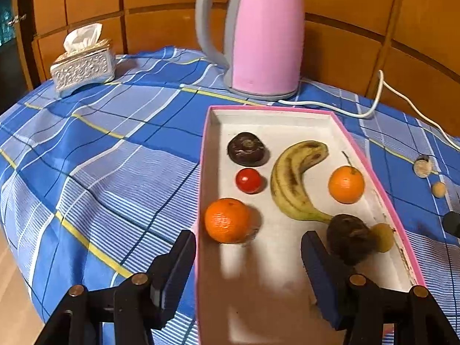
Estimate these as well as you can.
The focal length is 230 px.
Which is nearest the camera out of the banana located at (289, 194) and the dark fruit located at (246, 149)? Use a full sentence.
The banana located at (289, 194) and the dark fruit located at (246, 149) differ in depth, and the closer of them is the banana.
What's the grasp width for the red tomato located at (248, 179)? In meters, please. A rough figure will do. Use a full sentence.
The red tomato located at (248, 179) measures 0.03m across.
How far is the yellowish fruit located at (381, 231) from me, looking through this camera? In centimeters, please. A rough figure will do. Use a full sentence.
The range from the camera to the yellowish fruit located at (381, 231) is 19cm.
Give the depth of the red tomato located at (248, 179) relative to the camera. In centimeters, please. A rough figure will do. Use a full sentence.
The red tomato located at (248, 179) lies at roughly 22cm from the camera.
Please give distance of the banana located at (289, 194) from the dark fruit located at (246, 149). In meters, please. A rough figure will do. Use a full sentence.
The dark fruit located at (246, 149) lies at a distance from the banana located at (289, 194) of about 0.07m.
